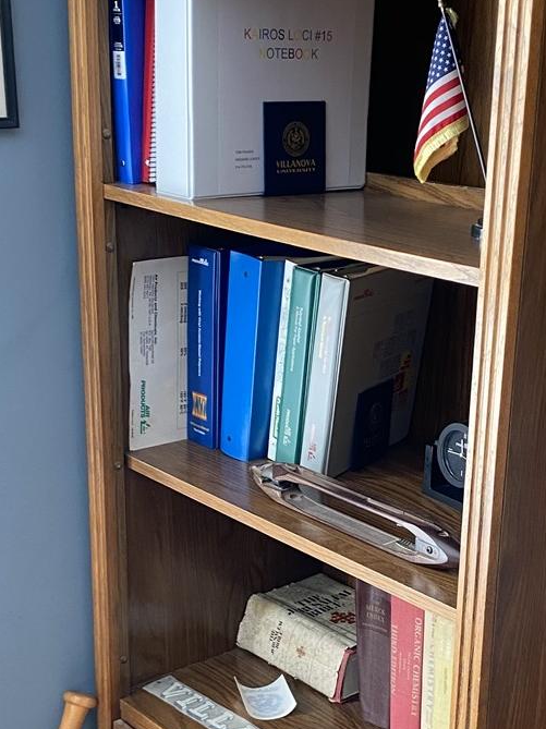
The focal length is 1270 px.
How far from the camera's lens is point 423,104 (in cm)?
160

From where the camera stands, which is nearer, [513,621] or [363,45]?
[513,621]

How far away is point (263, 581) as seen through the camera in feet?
6.54

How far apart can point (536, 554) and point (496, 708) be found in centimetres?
17

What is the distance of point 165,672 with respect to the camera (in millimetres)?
1916

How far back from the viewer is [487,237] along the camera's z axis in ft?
3.81

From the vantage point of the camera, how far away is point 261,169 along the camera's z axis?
164 centimetres

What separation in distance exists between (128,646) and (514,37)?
110 centimetres

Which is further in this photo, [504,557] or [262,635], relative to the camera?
[262,635]

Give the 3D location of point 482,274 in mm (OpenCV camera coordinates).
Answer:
(192, -82, 1172)

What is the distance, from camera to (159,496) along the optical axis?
184 cm

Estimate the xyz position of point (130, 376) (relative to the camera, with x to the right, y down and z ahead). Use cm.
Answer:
(-19, 2, 177)

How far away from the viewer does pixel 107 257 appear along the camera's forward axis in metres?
1.71

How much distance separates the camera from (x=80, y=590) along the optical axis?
1.87m

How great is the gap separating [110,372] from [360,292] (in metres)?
0.39

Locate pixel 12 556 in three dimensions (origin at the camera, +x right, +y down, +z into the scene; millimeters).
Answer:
(-364, 269, 1791)

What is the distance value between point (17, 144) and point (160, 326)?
297mm

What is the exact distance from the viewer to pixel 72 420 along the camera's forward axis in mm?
1810

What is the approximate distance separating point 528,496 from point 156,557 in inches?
30.2

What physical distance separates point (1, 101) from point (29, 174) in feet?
0.33

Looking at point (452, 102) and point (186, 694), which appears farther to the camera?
point (186, 694)
